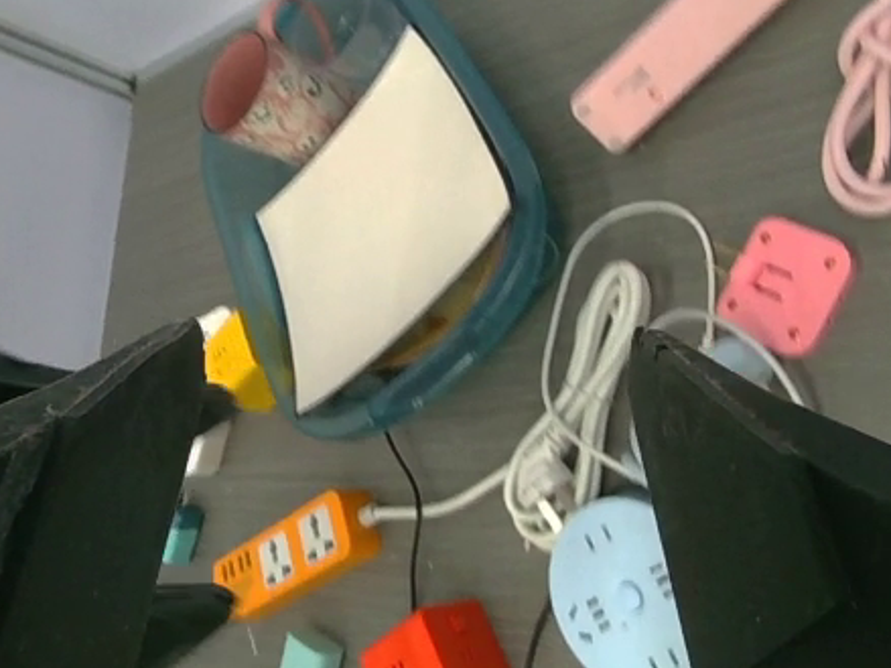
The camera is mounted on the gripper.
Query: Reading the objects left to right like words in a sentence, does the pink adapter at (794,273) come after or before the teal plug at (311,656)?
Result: After.
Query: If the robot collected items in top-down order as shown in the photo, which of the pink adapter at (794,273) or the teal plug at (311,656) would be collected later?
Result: The teal plug.
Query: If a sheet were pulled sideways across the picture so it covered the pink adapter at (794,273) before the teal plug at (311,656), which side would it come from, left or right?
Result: Right.
